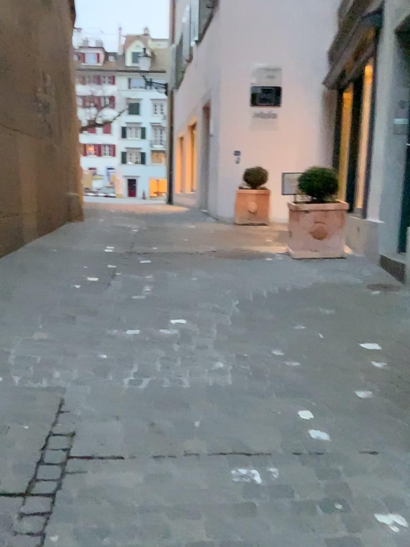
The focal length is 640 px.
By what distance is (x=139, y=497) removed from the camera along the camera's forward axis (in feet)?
7.04

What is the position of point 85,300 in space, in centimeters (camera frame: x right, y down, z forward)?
(-90, 20, 476)

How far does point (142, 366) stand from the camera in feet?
11.2

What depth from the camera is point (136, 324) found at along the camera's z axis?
4164 mm

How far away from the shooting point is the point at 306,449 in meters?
2.50

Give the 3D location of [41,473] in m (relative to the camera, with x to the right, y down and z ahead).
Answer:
(-0.60, 0.73, 2.29)

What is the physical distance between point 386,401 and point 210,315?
5.45 ft

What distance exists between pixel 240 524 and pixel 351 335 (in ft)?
7.14

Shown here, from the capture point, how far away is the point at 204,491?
218 centimetres

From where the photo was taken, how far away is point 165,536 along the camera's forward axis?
1932 millimetres

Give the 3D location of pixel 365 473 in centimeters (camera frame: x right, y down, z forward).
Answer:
(59, 73, 232)

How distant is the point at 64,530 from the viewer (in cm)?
196

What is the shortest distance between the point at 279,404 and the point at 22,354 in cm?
150

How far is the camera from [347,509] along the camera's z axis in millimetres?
2077

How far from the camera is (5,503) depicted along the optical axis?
2084 mm
